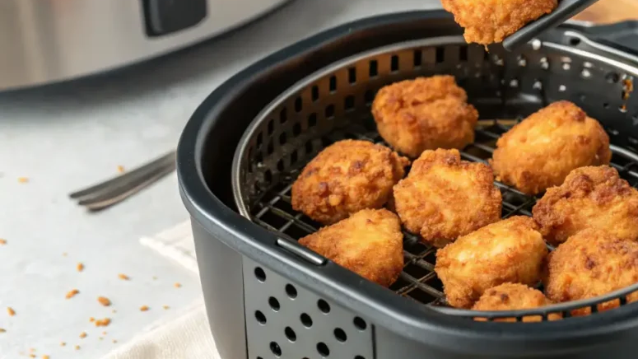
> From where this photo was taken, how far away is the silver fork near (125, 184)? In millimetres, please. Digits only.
753
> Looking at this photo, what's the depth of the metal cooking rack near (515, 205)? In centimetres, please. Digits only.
66.1
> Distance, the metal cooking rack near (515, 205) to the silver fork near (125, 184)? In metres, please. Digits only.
0.195
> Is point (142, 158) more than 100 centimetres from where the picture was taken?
nope
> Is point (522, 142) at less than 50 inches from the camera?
yep
